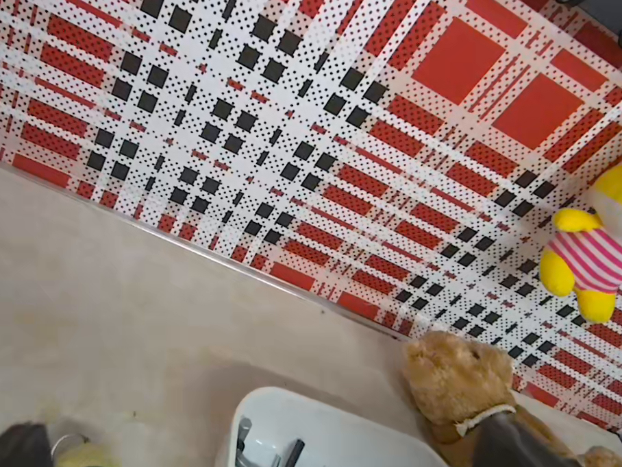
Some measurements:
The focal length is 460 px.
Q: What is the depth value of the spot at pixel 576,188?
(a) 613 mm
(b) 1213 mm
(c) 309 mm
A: a
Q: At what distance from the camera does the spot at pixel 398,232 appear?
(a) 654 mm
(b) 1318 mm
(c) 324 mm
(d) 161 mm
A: a
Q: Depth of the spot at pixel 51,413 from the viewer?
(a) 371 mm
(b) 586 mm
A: a
